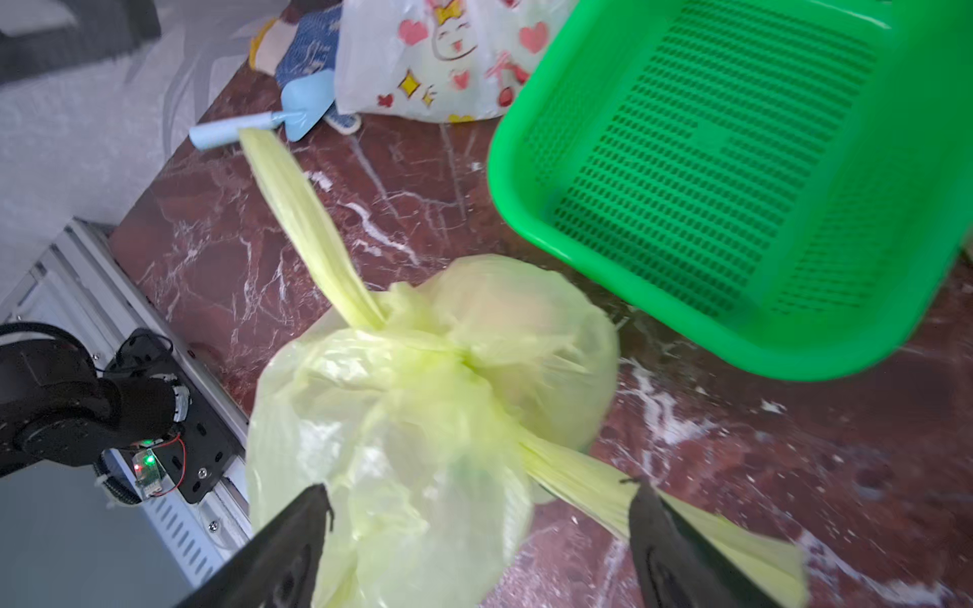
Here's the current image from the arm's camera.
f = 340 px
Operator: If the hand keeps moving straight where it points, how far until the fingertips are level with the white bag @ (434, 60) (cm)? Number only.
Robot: 32.5
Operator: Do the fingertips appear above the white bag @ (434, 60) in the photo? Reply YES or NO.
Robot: NO
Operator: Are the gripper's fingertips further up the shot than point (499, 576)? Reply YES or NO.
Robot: YES
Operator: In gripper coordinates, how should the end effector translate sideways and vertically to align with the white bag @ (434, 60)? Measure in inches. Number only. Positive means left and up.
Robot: [1.7, 5.4]
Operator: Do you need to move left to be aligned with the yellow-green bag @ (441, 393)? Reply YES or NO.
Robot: YES
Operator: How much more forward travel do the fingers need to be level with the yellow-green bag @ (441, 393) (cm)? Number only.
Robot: 5.2
